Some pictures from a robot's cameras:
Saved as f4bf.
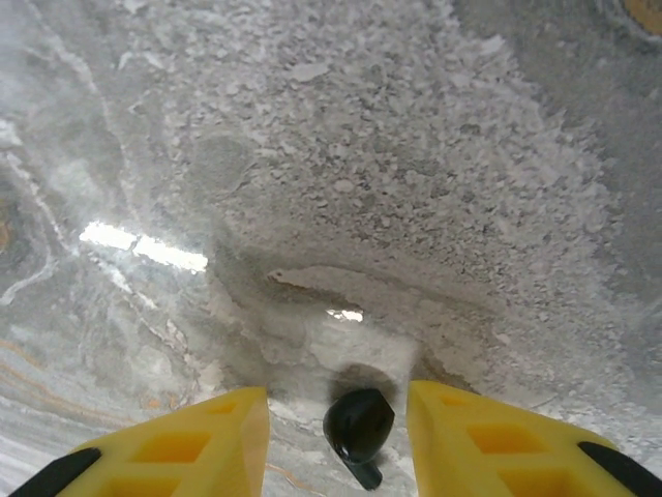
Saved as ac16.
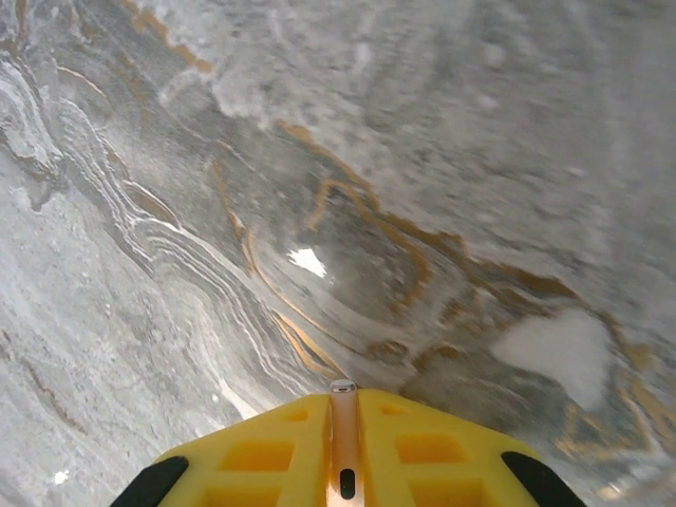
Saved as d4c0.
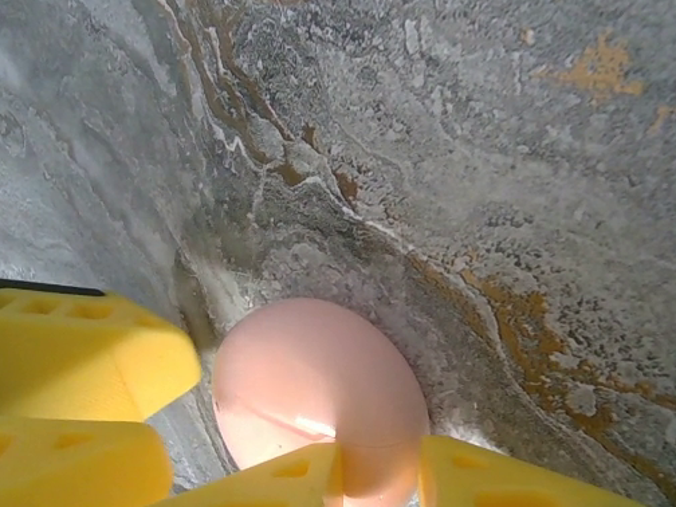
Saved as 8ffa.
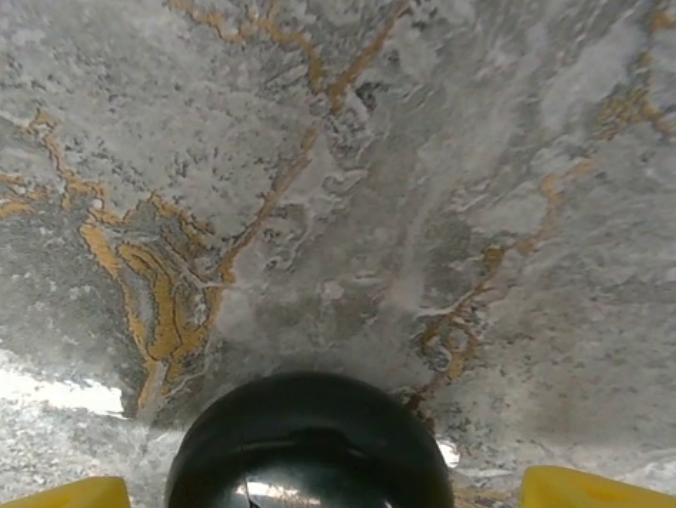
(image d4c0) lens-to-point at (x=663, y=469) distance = 7 cm.
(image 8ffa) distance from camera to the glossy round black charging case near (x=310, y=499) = 8 cm.
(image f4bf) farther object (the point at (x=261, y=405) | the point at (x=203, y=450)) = The point at (x=261, y=405).
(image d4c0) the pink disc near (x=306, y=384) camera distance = 9 cm.
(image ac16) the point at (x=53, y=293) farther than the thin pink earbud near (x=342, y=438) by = 4 cm.
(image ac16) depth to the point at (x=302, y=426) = 7 cm.
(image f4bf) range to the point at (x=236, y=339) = 9 cm.
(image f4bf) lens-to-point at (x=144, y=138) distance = 7 cm.
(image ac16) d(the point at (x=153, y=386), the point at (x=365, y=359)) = 7 cm.
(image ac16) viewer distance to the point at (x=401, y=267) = 8 cm.
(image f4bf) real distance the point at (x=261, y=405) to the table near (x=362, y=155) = 6 cm.
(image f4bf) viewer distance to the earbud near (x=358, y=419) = 9 cm.
